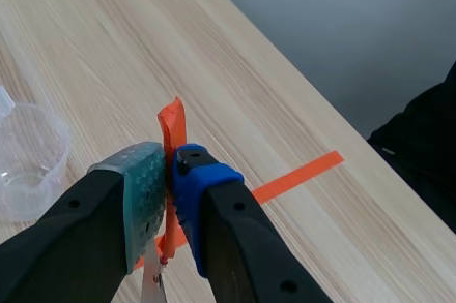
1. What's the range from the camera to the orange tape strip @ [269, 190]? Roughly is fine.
50 centimetres
